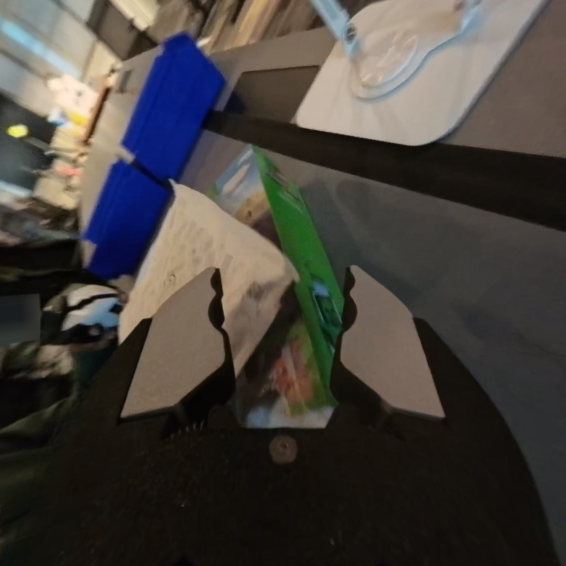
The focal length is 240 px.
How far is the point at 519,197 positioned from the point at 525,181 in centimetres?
1.3

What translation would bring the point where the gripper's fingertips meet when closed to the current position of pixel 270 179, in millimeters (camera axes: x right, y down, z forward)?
(-13, -93, 91)

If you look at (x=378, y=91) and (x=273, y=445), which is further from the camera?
(x=378, y=91)

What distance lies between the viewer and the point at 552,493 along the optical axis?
0.134 metres

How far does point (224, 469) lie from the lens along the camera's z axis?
0.047m

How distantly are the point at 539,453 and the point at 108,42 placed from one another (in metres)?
4.314

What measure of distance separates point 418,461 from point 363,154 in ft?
0.952

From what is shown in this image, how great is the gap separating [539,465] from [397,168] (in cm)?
24.6

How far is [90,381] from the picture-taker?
447 mm

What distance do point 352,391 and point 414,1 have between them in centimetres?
41.1

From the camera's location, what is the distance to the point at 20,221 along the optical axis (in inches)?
121.39

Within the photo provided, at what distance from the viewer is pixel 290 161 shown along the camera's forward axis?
343 mm

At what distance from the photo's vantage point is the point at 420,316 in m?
0.195

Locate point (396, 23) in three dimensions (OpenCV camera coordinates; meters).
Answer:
(0.129, -0.294, 0.269)

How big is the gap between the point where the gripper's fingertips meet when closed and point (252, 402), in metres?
0.127

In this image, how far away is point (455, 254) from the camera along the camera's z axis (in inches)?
7.48

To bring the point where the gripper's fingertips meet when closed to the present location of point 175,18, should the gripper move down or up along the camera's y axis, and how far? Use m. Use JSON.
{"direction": "up", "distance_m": 4.660}

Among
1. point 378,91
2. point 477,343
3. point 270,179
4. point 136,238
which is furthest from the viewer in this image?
point 136,238

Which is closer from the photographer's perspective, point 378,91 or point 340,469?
point 340,469

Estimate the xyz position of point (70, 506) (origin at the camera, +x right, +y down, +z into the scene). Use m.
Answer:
(-0.040, 0.042, 0.045)

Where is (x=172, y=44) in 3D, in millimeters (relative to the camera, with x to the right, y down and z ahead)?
(-267, -577, 576)

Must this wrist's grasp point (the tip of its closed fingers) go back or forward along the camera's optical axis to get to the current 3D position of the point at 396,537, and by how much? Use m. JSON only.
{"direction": "back", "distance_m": 0.105}

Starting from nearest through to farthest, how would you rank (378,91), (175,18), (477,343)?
(477,343) < (378,91) < (175,18)

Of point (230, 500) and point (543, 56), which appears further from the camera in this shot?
point (543, 56)

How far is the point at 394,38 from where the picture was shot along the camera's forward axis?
0.263 m

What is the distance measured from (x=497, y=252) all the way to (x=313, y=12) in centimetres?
231.0

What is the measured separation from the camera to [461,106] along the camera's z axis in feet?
0.686
